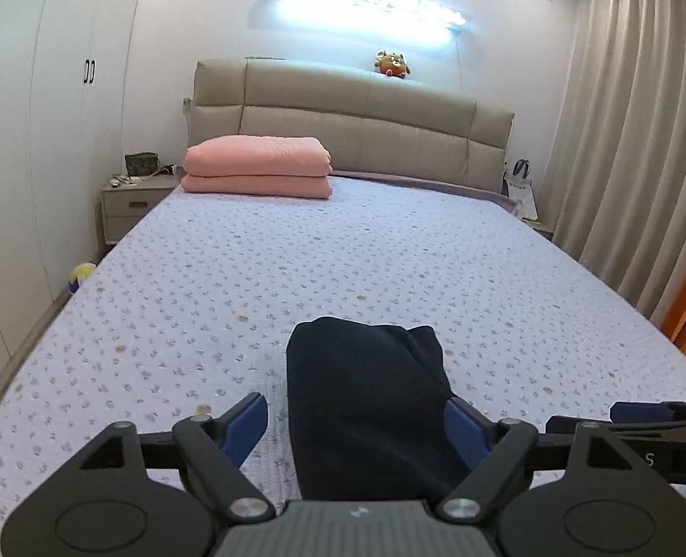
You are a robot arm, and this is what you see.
Query: How do pixel [378, 42] and pixel [233, 292] compare, which is closer to the camera? Reply in plain English.
Result: The closer one is pixel [233, 292].
Query: What distance is pixel [343, 101] from the camera at? Reply in plain English.
Result: Somewhere near 1889 mm.
Query: Quick one: depth of pixel [454, 152]? Reply in plain English.
Result: About 2090 mm.
